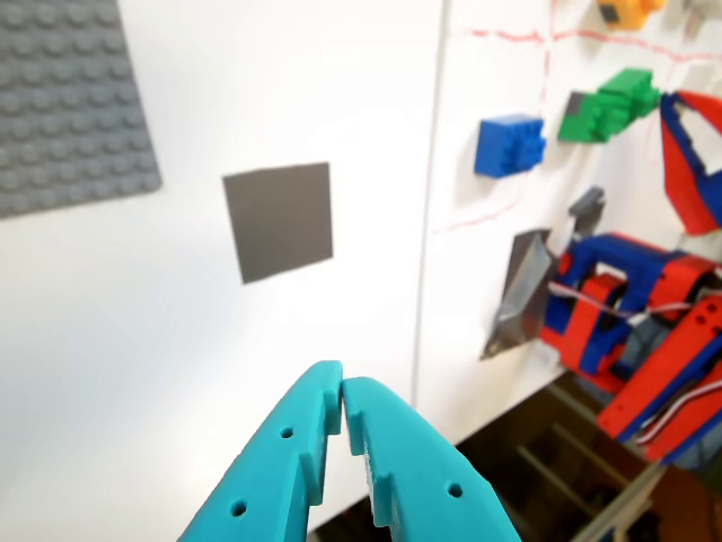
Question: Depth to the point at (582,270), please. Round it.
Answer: Looks like 30 cm.

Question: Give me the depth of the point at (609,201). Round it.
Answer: Looks like 32 cm.

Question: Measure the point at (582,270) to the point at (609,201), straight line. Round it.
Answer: 7 cm or so.

